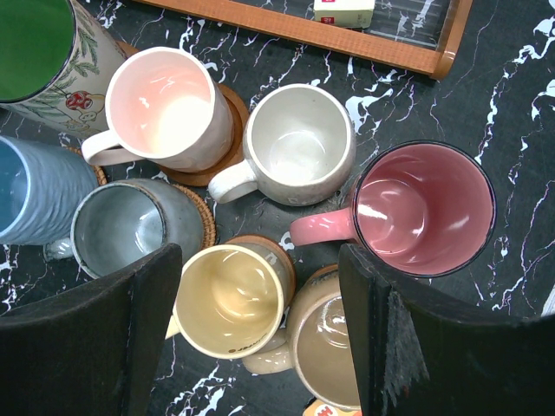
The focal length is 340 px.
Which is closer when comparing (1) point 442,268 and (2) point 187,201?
(1) point 442,268

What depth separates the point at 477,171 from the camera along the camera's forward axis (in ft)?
0.68

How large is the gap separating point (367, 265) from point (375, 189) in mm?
227

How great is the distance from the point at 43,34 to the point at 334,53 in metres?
0.25

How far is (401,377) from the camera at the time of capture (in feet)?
0.26

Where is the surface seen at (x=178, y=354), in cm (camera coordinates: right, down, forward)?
(-10.2, 14.6, 34.6)

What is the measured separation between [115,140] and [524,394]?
29.1 centimetres

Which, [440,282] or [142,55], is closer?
[142,55]

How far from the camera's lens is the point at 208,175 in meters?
0.34

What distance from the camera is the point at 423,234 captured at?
0.31 metres

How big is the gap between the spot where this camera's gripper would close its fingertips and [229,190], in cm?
12.3

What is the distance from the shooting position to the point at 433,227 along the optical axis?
0.29 meters

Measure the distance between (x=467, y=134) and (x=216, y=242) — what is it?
271 mm

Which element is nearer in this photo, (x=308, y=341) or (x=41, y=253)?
(x=308, y=341)

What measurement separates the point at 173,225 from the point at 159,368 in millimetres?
176

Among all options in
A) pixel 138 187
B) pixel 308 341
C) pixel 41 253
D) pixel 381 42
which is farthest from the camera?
pixel 41 253

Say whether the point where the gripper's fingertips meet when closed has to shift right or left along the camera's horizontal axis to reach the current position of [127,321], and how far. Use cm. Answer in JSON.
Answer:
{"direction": "left", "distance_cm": 3.3}

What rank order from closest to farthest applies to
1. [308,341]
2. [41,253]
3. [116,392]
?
1. [116,392]
2. [308,341]
3. [41,253]

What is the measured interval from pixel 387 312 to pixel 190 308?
0.678 feet

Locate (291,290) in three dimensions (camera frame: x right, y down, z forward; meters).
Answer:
(0.013, 0.075, 0.320)

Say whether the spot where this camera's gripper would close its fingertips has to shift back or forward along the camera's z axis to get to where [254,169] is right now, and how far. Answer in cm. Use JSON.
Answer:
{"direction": "forward", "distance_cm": 11.1}

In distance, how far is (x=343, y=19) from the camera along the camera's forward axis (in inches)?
12.67

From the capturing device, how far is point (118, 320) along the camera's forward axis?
3.41 inches

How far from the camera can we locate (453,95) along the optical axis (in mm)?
334

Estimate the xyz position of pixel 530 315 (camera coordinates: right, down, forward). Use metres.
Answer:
(0.237, 0.098, 0.317)

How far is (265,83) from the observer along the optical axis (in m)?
0.35

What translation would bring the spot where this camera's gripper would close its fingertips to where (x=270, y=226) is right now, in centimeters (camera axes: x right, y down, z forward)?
(0.1, -0.1, 19.5)
